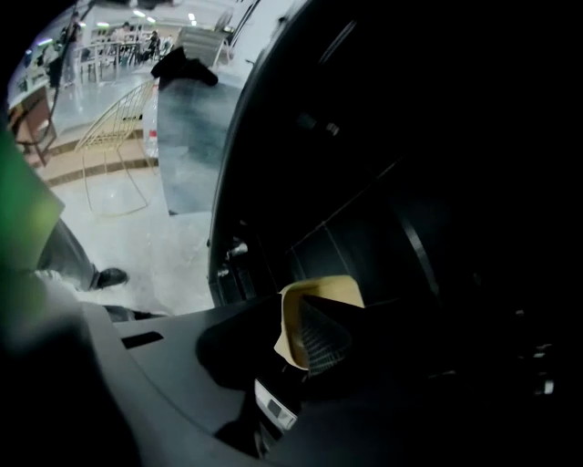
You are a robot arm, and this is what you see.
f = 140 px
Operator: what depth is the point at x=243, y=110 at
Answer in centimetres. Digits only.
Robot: 10.4
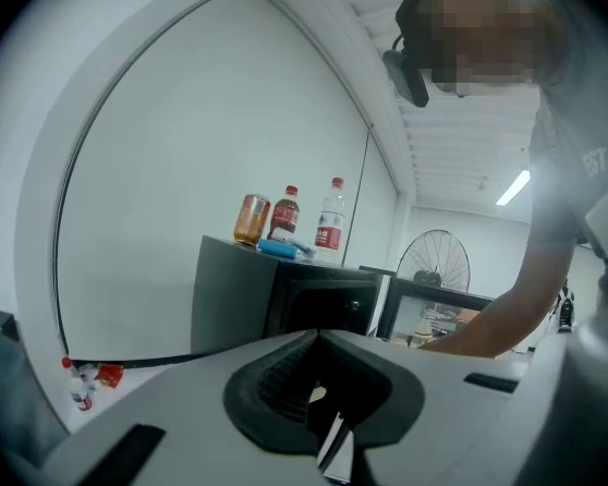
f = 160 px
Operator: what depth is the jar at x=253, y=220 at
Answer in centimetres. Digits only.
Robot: 36.6
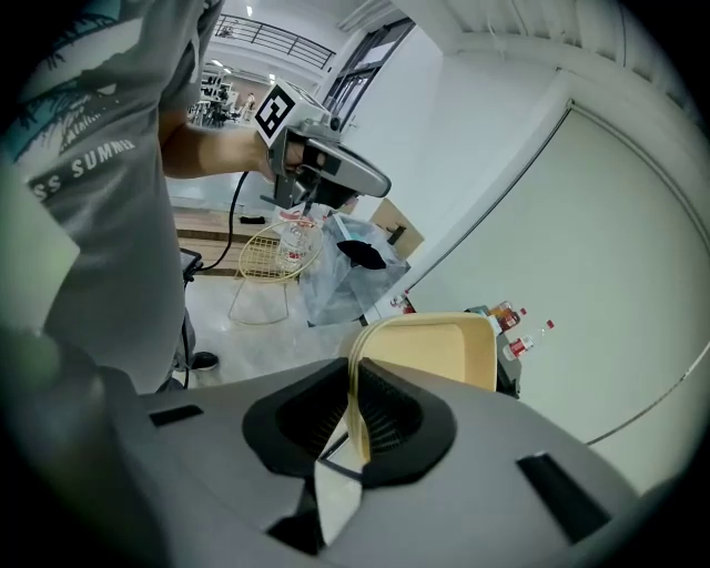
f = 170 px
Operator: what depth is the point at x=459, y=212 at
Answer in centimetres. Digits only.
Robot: 94.6
